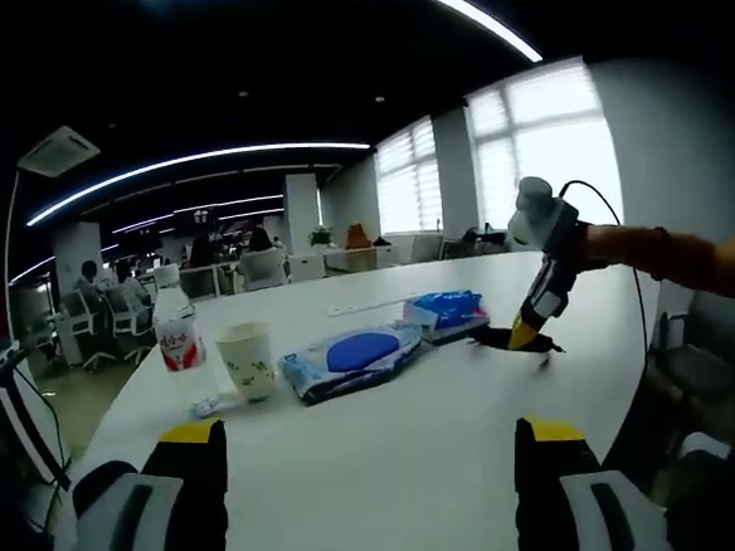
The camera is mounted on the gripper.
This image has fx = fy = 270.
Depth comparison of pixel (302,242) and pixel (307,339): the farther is pixel (302,242).
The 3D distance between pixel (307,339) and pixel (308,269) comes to 3.23 meters.
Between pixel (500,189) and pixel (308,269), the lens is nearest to pixel (500,189).
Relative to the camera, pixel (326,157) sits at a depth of 5.35 meters.
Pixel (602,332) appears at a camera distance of 0.32 meters.
